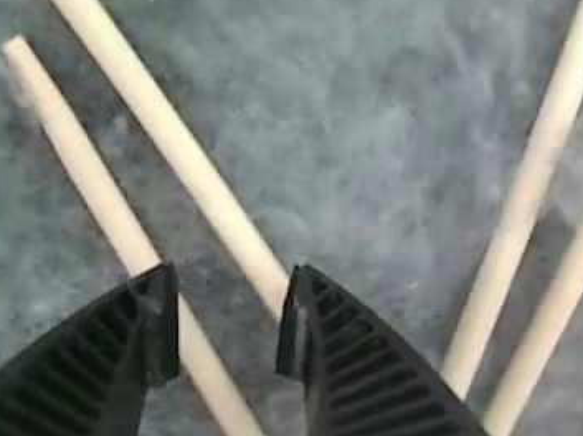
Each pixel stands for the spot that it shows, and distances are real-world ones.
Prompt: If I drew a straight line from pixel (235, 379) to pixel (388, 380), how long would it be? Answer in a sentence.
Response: The distance is about 0.050 meters.

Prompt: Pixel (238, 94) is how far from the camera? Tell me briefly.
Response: Estimated at 0.136 meters.

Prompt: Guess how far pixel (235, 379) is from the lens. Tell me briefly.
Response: Around 0.149 meters.

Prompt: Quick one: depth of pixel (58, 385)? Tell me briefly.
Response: Roughly 0.098 meters from the viewpoint.

